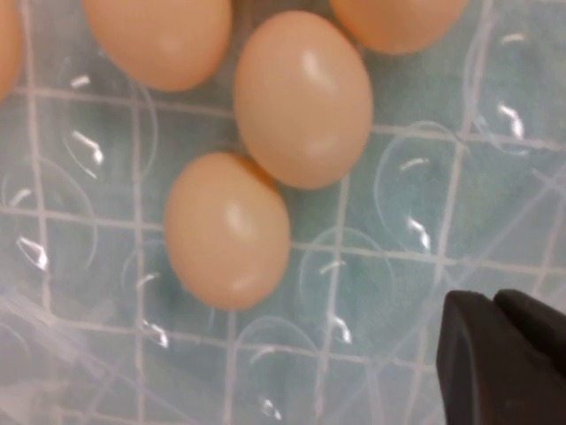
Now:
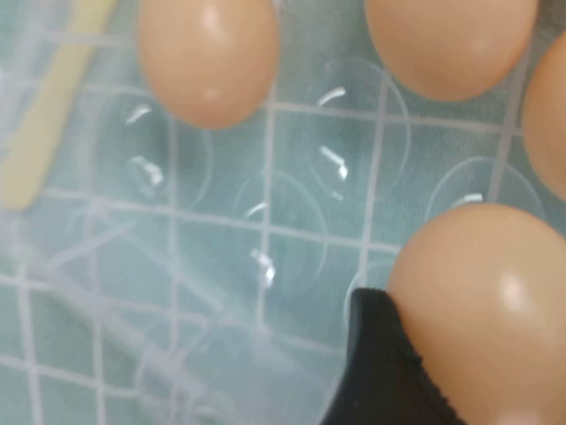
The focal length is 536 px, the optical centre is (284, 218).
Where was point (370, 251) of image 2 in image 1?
[142, 230]
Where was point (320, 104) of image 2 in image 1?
[76, 90]
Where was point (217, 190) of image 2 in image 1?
out of view
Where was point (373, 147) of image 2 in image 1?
[132, 132]
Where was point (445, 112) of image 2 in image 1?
[190, 99]
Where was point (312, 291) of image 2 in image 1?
[94, 273]
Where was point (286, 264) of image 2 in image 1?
[65, 248]
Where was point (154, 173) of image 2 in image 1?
out of view
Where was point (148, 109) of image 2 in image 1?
out of view
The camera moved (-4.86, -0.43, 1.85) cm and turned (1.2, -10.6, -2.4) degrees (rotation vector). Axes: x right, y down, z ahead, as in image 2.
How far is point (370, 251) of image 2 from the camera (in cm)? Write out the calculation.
In image 1: (142, 230)
Lens distortion: small
Without the rotation = (142, 230) rotated by (-1.2, 10.6, 2.4) degrees = (244, 237)
Shift in x = 244 - 370 = -126 px
Pixels from centre = 244 - 284 = -40 px
Depth = (focal length · move right - pixels from centre · move ahead) / shift = (536 · (-4.86) - (-40) · 1.85) / (-126) = (-2604.96 - (-74)) / (-126) = -2530.96 / (-126) = 20.1 cm
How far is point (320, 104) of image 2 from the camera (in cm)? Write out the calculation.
In image 1: (76, 90)
Lens distortion: small
Without the rotation = (76, 90) rotated by (-1.2, 10.6, 2.4) degrees = (189, 102)
Shift in x = 189 - 320 = -131 px
Pixels from centre = 189 - 284 = -95 px
Depth = (focal length · move right - pixels from centre · move ahead) / shift = (536 · (-4.86) - (-95) · 1.85) / (-131) = (-2604.96 - (-175.75)) / (-131) = -2429.21 / (-131) = 18.5 cm
